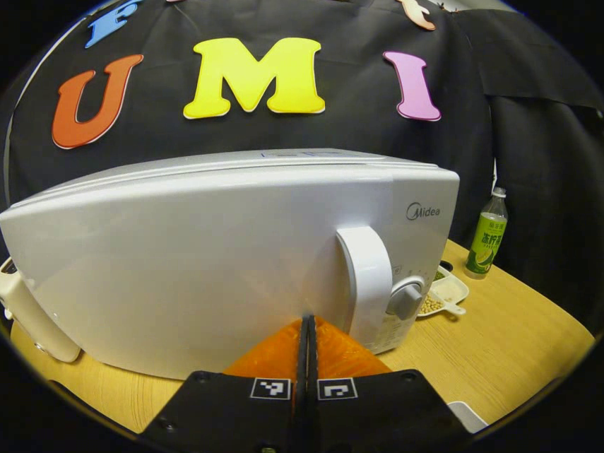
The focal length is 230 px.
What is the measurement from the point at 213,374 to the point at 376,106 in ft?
2.19

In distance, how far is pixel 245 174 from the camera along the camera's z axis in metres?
0.10

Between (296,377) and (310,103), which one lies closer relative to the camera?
(296,377)

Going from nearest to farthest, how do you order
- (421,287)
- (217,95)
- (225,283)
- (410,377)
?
(410,377)
(225,283)
(421,287)
(217,95)

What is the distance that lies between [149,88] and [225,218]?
573 millimetres

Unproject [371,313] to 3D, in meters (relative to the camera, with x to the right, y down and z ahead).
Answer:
(0.038, 0.055, 0.113)

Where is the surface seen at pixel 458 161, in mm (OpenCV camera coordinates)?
(499, -235, 567)

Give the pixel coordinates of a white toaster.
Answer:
(35,312)

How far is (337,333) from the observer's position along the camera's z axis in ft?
0.38

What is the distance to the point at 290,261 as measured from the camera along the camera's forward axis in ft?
0.38

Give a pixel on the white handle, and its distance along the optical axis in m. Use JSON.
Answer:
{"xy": [364, 283], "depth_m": 0.103}

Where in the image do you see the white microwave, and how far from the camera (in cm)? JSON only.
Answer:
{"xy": [200, 248], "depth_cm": 9.9}

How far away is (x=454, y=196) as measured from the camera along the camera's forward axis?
130 mm

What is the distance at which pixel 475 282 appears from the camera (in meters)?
0.34

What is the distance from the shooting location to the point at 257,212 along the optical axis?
0.327ft

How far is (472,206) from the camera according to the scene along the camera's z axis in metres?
0.61

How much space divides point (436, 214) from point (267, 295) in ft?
0.40

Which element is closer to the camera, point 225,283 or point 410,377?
point 410,377

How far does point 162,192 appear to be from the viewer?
0.09 meters

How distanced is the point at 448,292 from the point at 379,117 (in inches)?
20.29
